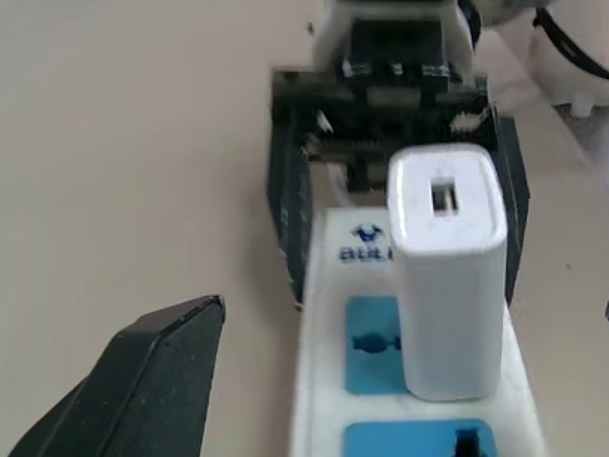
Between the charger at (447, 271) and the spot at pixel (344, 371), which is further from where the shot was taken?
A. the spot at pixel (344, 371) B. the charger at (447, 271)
A. the spot at pixel (344, 371)

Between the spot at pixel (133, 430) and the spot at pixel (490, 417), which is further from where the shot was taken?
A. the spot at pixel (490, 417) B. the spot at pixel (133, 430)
A. the spot at pixel (490, 417)

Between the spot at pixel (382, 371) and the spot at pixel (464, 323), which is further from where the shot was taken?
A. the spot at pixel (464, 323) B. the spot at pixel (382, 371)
B. the spot at pixel (382, 371)

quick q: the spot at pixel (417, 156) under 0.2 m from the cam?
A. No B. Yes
B. Yes

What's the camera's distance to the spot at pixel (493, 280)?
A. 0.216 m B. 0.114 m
B. 0.114 m

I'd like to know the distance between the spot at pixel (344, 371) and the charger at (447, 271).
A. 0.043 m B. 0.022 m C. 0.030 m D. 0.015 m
A. 0.043 m

